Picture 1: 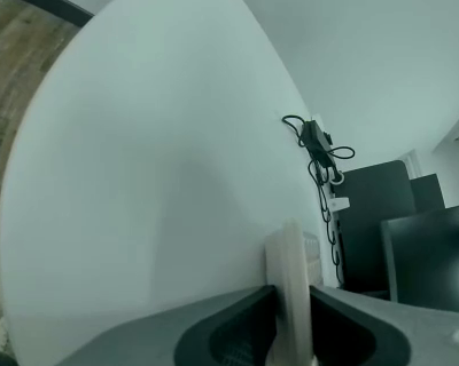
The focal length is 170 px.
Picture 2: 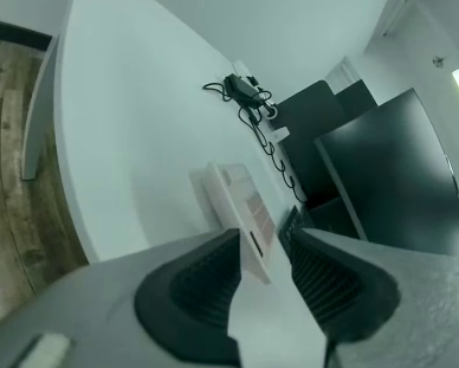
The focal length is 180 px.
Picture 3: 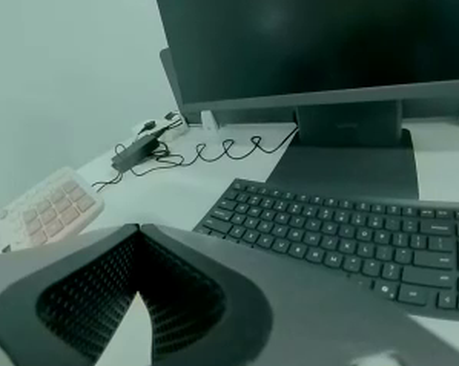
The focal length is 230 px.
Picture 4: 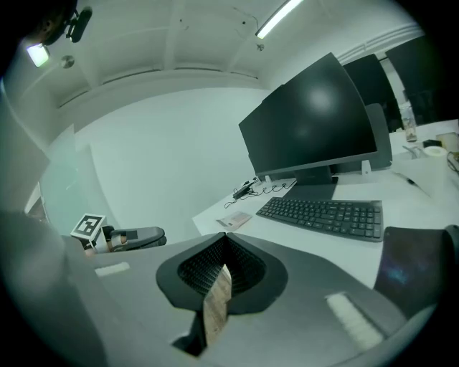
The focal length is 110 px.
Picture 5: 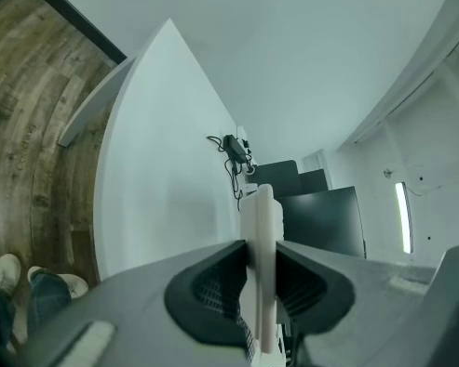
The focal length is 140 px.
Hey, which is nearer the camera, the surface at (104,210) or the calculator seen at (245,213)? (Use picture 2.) The surface at (104,210).
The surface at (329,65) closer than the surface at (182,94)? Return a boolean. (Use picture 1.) False
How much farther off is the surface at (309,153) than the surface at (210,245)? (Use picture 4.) 222 mm.
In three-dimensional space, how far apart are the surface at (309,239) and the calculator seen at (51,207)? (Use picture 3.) 257 mm.
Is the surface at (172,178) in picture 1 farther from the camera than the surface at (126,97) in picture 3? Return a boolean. False
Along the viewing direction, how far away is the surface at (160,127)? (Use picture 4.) 1194 mm.
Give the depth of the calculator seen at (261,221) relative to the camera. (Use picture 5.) 92 mm.
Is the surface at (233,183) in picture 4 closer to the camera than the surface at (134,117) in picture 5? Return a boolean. False
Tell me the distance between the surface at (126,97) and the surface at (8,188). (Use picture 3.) 838 mm.
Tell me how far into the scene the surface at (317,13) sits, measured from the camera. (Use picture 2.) 878 mm.
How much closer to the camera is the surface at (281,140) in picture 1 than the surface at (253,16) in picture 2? 604 mm.
